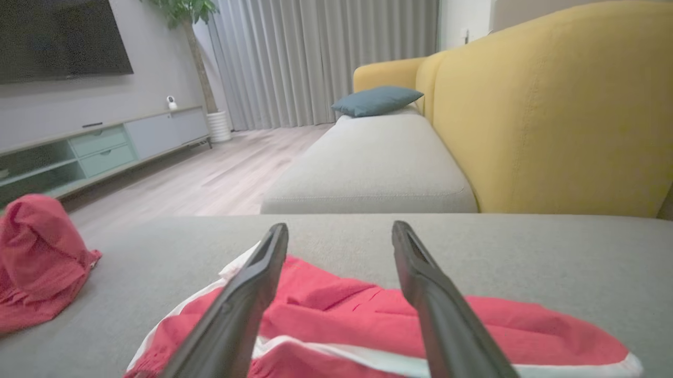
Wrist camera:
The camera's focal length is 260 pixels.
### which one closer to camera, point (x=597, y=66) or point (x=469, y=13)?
point (x=597, y=66)

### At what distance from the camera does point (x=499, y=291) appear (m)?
0.27

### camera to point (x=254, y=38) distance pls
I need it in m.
3.37

